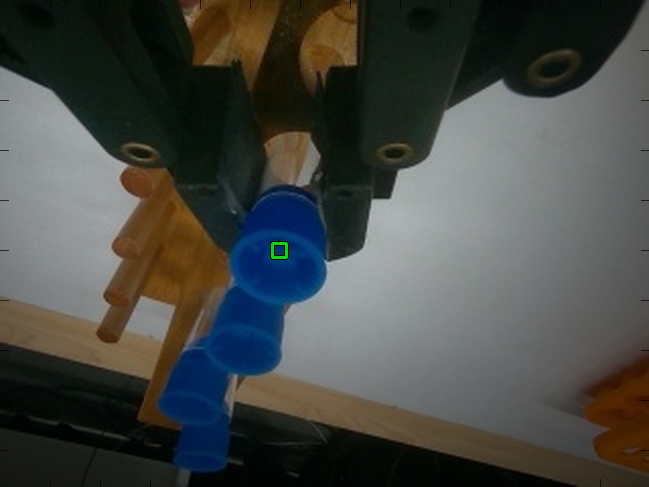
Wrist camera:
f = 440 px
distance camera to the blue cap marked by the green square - 3.1 inches
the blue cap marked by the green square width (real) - 0.6 inches
